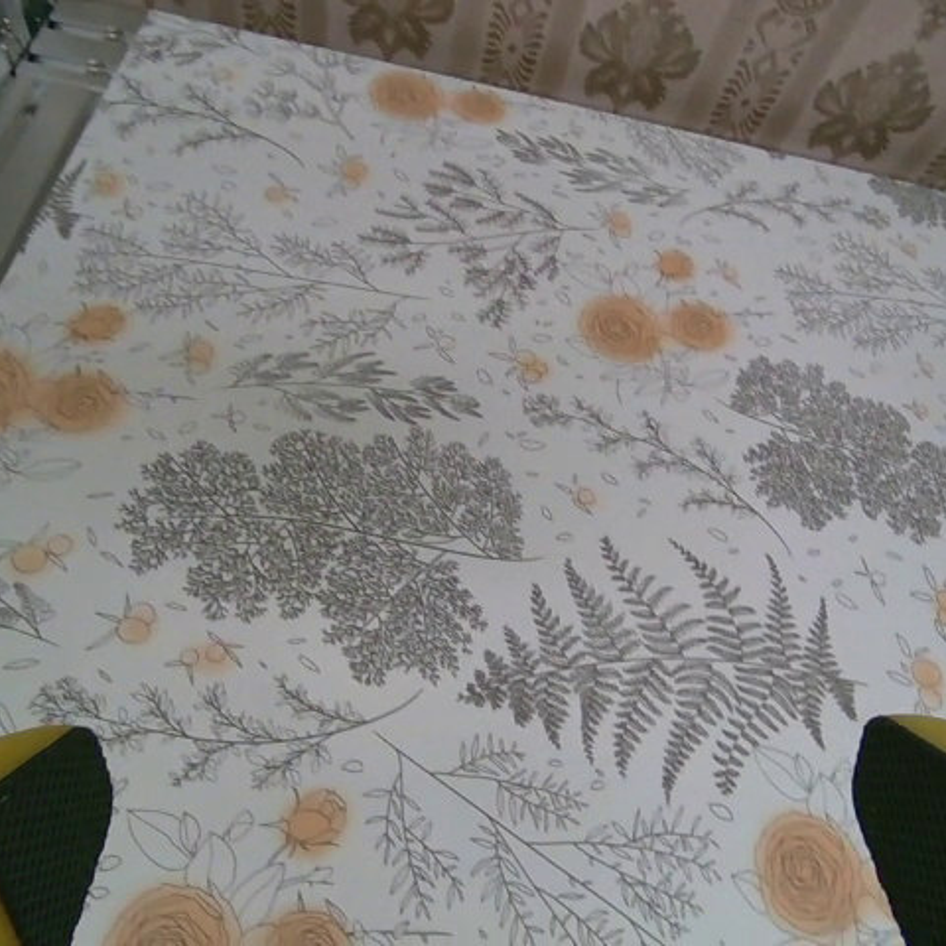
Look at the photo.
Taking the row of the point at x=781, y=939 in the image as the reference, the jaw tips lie above it.
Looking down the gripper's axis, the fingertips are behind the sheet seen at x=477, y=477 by 0.220 metres.
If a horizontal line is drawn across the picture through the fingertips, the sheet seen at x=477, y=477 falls above it.
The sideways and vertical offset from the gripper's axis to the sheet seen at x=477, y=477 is 0.003 metres to the right and 0.070 metres down.
